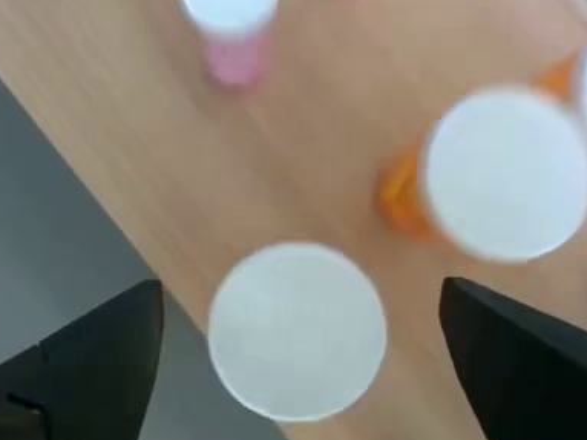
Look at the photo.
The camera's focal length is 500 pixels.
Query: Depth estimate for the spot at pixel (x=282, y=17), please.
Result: The camera is 19.4 centimetres from the spot at pixel (x=282, y=17).
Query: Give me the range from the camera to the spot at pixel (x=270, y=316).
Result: Its depth is about 12.3 centimetres.
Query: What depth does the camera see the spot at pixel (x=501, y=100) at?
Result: 13.0 centimetres from the camera.
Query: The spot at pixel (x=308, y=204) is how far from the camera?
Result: Close to 19.2 centimetres.
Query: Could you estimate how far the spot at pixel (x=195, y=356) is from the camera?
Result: Its depth is about 23.1 centimetres.
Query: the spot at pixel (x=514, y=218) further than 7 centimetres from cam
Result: Yes
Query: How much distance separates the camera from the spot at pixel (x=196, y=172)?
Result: Looks like 18.9 centimetres.
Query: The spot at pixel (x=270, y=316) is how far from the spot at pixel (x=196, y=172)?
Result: Looks like 8.4 centimetres.
